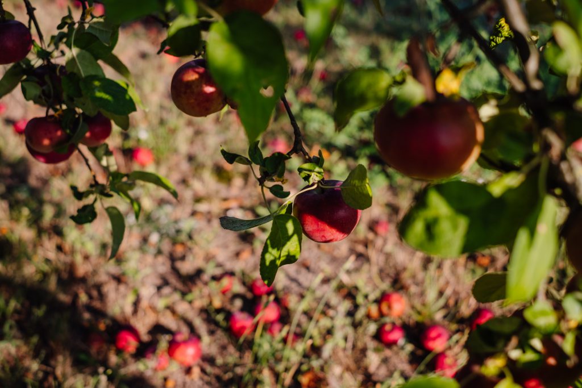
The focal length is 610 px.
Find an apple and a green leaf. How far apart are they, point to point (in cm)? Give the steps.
Apple: at (429, 138), depth ≈ 39.3 cm
Green leaf: at (248, 66), depth ≈ 38.3 cm
Difference in the image plane ≈ 12.5 cm
Depth difference = 39.3 - 38.3 = 1.0 cm
Distance = √(difference in the image plane² + depth difference²) = √(12.5² + 1.0²) = 12.5 cm
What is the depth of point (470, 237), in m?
0.37
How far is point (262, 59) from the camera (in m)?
0.39
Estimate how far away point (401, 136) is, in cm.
40.2
